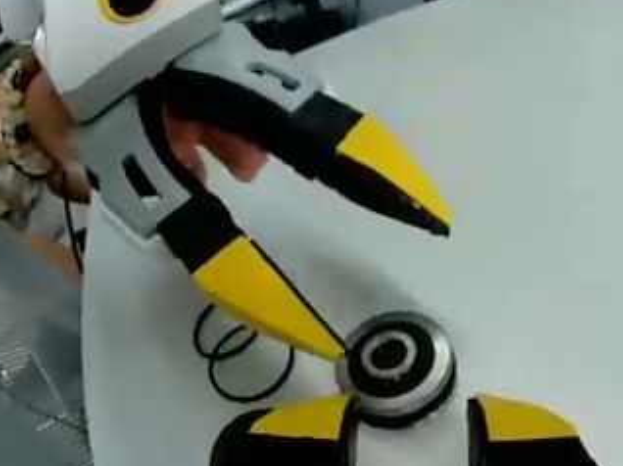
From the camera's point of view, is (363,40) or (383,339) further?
(363,40)

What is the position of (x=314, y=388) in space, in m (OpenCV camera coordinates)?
(-0.001, 0.063, 0.160)

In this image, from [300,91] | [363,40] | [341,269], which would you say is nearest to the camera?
[300,91]

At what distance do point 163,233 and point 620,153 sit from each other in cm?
23.7

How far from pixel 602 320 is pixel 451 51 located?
36.3 centimetres

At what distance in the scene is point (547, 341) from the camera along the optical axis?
132 mm

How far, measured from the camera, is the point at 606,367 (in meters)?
0.11

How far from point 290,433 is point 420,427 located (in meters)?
0.06

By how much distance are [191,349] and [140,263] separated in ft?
0.36

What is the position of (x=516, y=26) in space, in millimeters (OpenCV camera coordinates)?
(242, -256, 418)

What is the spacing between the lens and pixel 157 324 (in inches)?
8.97

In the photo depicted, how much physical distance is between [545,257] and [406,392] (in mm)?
91

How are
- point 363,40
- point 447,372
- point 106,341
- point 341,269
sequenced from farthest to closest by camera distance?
point 363,40 > point 106,341 > point 341,269 > point 447,372

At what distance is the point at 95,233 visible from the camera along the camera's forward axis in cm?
36.2

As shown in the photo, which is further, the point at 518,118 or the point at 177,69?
the point at 518,118

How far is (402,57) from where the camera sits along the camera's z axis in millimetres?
432

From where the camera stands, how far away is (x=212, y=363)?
190 millimetres

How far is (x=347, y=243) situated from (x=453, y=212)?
0.191ft

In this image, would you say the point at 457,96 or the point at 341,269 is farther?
the point at 457,96

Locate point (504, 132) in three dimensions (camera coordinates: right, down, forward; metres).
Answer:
(0.126, -0.066, 0.246)

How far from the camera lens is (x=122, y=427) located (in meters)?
0.18

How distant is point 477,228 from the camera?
0.19 m

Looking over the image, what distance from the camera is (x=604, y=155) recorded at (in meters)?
0.19
